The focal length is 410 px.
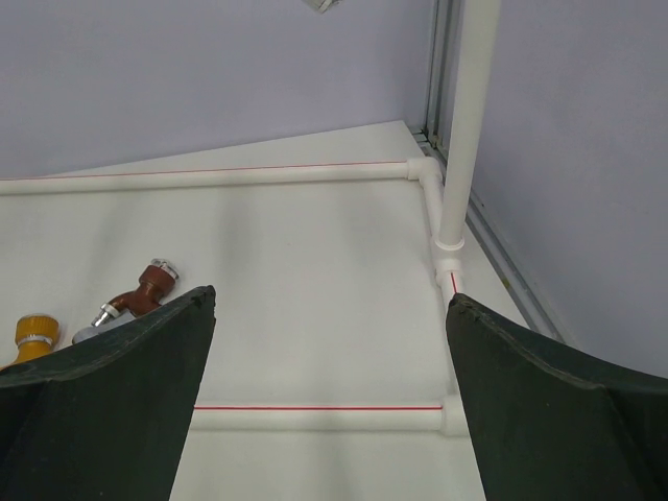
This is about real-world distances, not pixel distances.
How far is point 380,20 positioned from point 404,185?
270mm

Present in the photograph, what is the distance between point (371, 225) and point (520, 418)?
48.1 cm

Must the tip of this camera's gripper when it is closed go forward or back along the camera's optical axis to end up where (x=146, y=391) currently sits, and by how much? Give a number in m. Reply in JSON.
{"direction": "back", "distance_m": 0.051}

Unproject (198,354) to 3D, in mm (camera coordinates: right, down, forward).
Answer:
(-45, 34, 134)

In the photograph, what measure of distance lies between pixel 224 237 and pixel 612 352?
48.0 cm

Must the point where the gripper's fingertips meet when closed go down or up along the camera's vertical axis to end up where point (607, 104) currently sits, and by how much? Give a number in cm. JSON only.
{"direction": "up", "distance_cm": 15.1}

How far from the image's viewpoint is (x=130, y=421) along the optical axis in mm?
91

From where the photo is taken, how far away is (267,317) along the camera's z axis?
468 millimetres

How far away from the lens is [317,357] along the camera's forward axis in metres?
0.429

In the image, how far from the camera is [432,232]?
0.523m

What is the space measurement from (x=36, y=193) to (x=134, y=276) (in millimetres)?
311

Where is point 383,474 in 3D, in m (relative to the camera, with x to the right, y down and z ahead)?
(0.041, 0.192, 0.347)

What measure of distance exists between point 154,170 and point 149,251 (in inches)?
8.29

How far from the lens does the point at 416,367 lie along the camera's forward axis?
413 millimetres

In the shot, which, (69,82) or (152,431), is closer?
(152,431)

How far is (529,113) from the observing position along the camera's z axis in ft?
1.609

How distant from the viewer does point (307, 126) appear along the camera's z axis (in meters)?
0.755

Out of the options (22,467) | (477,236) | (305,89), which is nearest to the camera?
(22,467)

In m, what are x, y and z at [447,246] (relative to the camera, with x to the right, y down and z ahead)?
(0.127, -0.004, 0.463)

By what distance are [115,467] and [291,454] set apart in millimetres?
309

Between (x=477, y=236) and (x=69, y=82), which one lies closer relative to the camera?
(x=477, y=236)

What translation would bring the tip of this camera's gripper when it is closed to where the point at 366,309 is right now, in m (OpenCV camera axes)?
(0.038, 0.050, 0.318)

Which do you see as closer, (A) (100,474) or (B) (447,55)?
(A) (100,474)

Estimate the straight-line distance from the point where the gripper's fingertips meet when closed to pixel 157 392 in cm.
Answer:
6.5

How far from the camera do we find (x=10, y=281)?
0.536 metres

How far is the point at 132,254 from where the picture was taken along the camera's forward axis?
1.830 ft

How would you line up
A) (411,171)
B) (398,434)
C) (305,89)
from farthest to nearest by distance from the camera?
(305,89)
(411,171)
(398,434)
